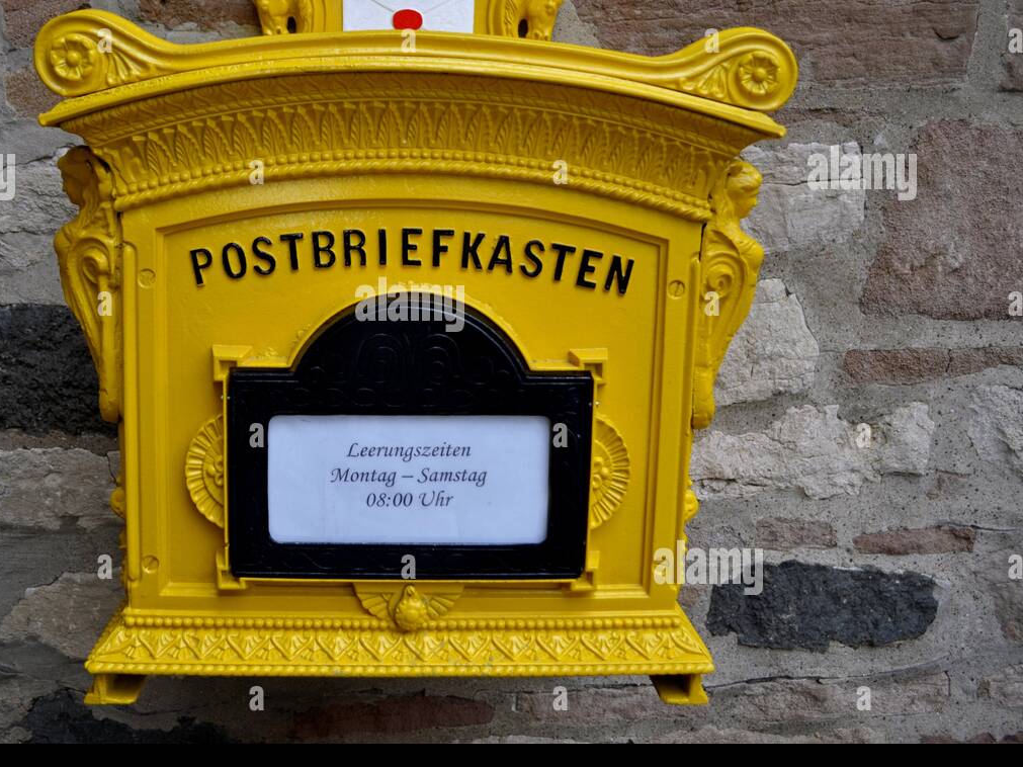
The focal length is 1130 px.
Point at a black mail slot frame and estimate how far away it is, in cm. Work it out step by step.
Pixel: (409, 388)
Edge pixels: (227, 443), (590, 432)
Size in pixels = sqrt((590 - 227)^2 + (443 - 432)^2) = 363 px
Real size: about 21.6 cm
Depth = focal length * real size / size in pixels = 1130 * 21.6 / 363 = 67.2 cm
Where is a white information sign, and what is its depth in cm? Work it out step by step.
Pixel: (408, 480)
Edge pixels: (268, 480), (546, 480)
Size in pixels = 546 - 268 = 278 px
Real size: about 16.9 cm
Depth = focal length * real size / size in pixels = 1130 * 16.9 / 278 = 68.7 cm
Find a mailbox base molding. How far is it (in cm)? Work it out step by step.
Pixel: (402, 650)
Edge pixels: (92, 655), (707, 655)
Size in pixels = 707 - 92 = 615 px
Real size: about 38.2 cm
Depth = focal length * real size / size in pixels = 1130 * 38.2 / 615 = 70.2 cm
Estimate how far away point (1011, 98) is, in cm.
89.1
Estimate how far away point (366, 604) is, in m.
0.70
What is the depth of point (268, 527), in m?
0.68
